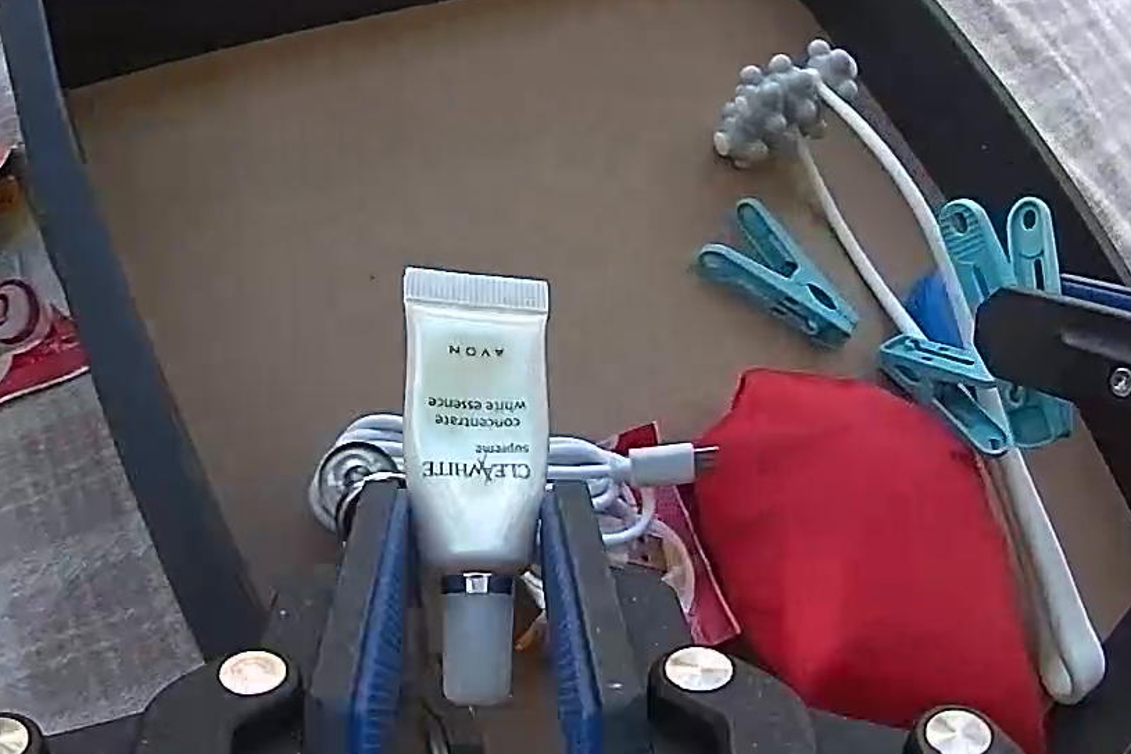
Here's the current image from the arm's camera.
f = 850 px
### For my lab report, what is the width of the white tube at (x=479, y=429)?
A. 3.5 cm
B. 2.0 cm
B. 2.0 cm

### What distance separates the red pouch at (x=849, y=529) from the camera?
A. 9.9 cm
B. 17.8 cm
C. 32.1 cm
B. 17.8 cm

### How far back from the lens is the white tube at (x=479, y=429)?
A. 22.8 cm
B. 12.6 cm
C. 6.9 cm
B. 12.6 cm

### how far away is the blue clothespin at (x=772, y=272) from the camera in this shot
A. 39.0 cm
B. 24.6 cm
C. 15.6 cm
B. 24.6 cm

